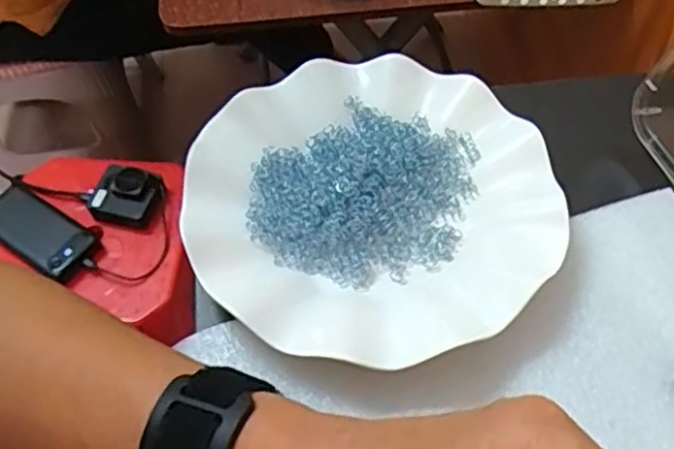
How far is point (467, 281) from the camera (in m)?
0.32
